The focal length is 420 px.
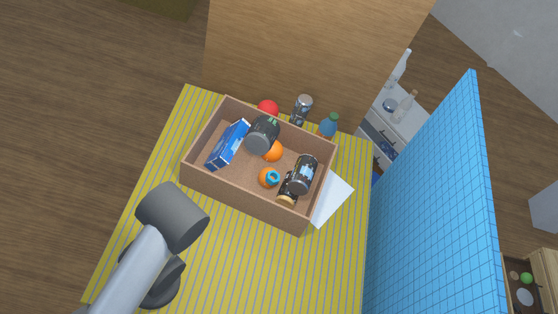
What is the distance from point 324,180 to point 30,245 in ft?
5.000

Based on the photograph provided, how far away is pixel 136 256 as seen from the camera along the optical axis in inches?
32.02

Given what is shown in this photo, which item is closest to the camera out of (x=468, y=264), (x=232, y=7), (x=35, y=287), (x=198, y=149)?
(x=468, y=264)

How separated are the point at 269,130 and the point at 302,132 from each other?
0.136 metres

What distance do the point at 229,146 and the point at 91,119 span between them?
59.06 inches

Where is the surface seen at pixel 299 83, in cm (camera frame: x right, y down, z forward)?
(8.9, -31.3, 177.7)

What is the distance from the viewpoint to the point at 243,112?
137.7cm

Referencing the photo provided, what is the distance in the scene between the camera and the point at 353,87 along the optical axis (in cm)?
173.8

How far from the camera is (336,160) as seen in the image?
1.460 metres

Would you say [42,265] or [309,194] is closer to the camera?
[309,194]

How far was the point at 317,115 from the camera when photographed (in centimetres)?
191.1

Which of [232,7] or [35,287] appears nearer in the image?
[232,7]

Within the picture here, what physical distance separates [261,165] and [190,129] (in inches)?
10.48

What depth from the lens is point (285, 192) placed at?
126.0 centimetres

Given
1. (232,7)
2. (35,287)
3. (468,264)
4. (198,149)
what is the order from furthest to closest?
(35,287) → (232,7) → (198,149) → (468,264)

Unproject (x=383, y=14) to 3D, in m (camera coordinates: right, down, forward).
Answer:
(0.362, -0.494, 1.452)

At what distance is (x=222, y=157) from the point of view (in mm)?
1240

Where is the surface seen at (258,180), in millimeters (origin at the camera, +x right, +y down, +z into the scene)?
(-62, 72, 1287)

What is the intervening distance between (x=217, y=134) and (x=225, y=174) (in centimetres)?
16.0

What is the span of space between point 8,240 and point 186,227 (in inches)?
62.72

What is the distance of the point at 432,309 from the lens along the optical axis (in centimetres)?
103.6

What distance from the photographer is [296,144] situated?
4.602 ft

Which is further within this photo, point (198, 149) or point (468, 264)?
point (198, 149)
